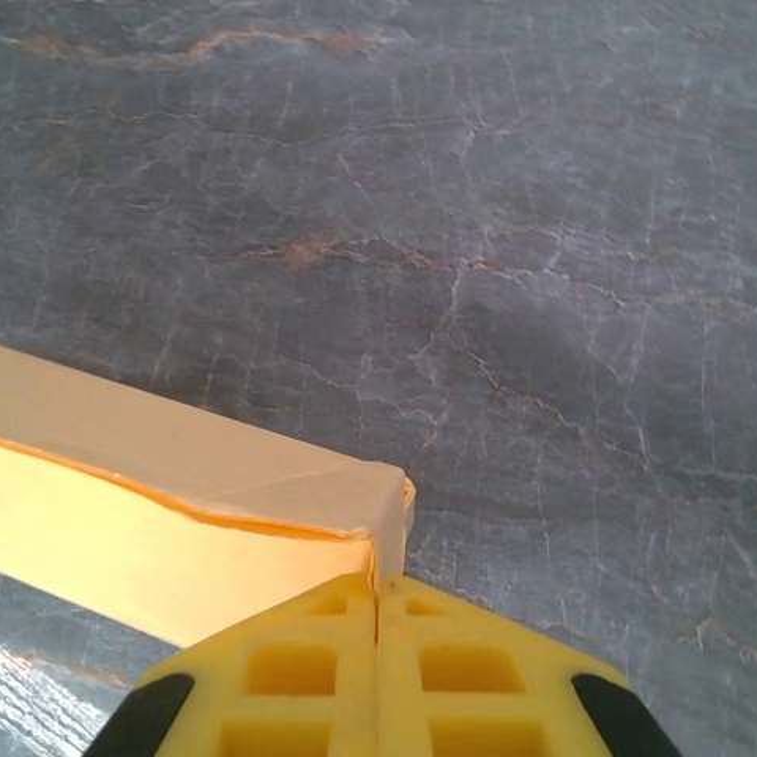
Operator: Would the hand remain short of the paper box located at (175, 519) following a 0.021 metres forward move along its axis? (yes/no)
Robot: no
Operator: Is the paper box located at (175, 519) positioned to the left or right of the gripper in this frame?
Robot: left
